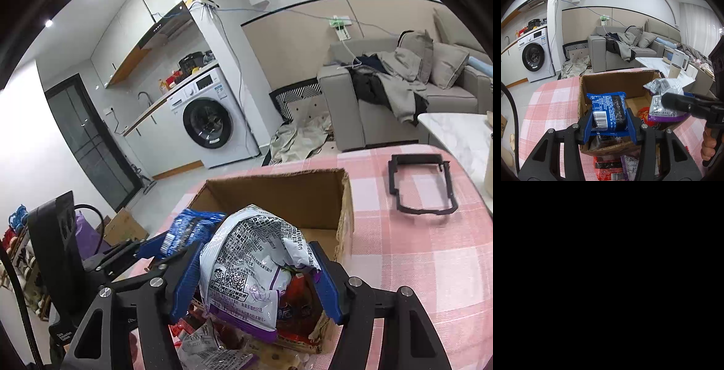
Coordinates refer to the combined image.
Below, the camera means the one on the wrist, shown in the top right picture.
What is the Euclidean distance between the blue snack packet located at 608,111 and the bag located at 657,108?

2.7 inches

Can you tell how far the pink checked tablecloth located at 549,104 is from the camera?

11.7 inches

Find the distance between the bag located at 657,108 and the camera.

4.1 inches

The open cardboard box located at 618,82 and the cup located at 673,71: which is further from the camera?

the cup

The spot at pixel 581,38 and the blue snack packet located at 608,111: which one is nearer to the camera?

the blue snack packet located at 608,111

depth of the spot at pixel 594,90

9.8 inches

